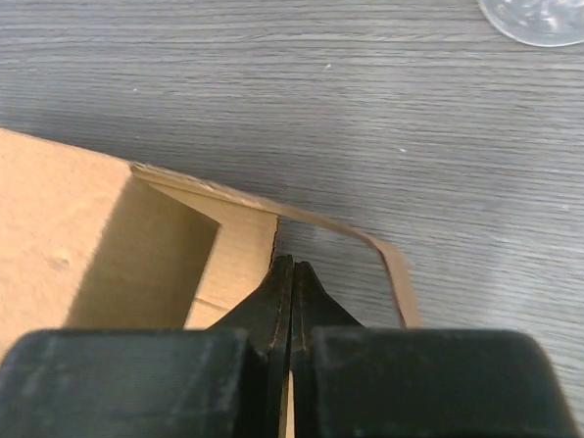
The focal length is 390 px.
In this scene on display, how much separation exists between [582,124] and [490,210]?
1.91 inches

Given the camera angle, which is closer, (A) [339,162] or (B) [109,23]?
(A) [339,162]

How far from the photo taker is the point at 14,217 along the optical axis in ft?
0.32

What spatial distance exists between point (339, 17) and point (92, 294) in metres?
0.16

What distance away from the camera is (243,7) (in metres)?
0.19

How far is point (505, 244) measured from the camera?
0.16 metres

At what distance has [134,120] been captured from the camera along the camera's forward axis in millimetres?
209

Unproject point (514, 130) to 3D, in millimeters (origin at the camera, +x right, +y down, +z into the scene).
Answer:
(94, -37, 158)

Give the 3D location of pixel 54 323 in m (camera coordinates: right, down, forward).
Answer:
(-0.053, 0.024, 0.086)

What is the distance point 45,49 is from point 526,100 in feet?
0.84

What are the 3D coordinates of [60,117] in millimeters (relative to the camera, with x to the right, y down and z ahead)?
(-134, -59, 223)

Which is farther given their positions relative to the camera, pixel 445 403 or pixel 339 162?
pixel 339 162

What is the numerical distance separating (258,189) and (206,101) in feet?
0.18

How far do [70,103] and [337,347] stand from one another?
24.1 cm

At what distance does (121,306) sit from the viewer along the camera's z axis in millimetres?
100

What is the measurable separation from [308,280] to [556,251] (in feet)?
0.36

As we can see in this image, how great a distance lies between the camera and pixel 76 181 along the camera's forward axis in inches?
3.77

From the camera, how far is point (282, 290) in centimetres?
10.9

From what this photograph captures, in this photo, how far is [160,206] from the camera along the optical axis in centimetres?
10.7

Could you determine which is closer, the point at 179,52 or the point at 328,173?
the point at 328,173

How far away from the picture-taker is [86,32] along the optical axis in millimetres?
217

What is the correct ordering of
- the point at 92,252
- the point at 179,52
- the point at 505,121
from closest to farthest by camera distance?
the point at 92,252
the point at 505,121
the point at 179,52

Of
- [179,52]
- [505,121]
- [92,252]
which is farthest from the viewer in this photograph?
[179,52]
